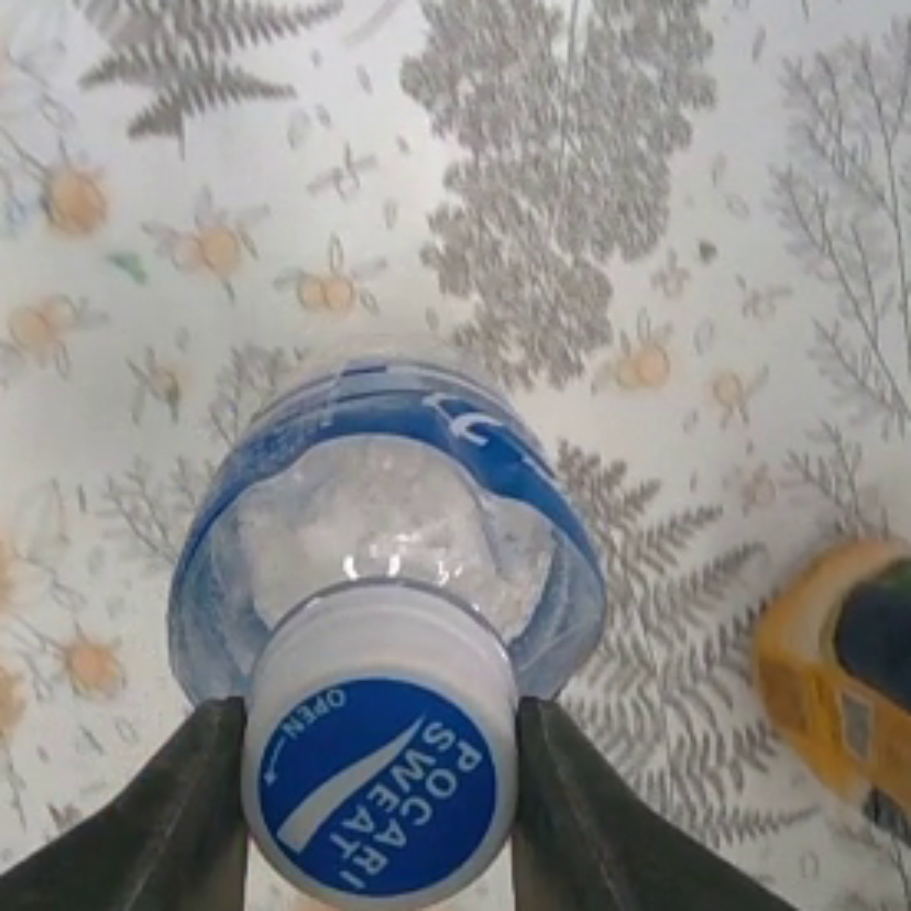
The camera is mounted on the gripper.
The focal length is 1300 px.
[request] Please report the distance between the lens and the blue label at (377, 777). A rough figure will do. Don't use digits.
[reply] five inches
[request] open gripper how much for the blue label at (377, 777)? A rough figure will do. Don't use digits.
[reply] one inch
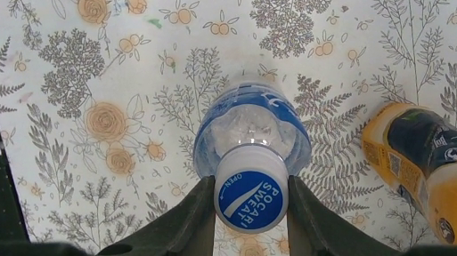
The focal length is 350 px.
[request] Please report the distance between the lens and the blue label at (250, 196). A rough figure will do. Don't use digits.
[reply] five inches
